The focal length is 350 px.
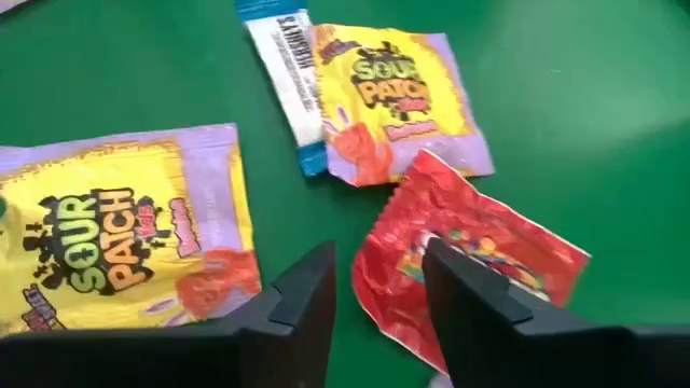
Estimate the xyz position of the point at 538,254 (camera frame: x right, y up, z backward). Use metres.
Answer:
(0.076, -0.024, -0.142)

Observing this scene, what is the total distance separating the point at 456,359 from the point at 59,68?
0.620 ft

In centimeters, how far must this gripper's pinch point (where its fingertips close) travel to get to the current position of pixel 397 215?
3.4

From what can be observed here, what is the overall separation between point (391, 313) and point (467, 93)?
114 millimetres

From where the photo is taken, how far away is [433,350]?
0.129 metres

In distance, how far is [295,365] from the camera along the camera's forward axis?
0.056m

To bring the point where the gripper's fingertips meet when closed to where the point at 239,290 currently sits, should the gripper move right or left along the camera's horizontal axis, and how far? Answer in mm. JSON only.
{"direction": "left", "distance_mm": 50}

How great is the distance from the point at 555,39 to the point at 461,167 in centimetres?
11.3

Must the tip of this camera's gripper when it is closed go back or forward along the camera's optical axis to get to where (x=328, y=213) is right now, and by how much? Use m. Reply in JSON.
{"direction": "forward", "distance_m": 0.034}

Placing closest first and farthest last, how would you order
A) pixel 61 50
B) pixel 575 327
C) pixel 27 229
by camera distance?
pixel 575 327 < pixel 27 229 < pixel 61 50

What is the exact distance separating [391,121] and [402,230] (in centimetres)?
4.7

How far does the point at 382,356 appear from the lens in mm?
127

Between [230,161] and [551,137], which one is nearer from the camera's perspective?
[230,161]

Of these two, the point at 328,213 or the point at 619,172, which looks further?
the point at 619,172

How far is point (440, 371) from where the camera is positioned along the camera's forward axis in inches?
5.04

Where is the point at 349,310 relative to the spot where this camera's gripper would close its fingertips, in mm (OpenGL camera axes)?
(-11, -24, -22)

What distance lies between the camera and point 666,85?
200mm

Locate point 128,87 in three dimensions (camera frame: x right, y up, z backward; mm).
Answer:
(-97, 47, -151)

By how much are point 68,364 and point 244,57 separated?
155 mm

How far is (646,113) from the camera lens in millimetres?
190

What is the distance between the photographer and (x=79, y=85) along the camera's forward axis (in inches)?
5.82

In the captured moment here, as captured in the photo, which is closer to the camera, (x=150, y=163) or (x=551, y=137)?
(x=150, y=163)

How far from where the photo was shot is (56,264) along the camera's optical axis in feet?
0.368

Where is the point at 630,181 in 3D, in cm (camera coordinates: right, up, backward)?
(13.7, 0.7, -17.1)

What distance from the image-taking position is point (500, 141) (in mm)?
169

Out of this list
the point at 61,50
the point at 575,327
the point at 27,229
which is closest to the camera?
the point at 575,327

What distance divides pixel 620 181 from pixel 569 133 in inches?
1.31
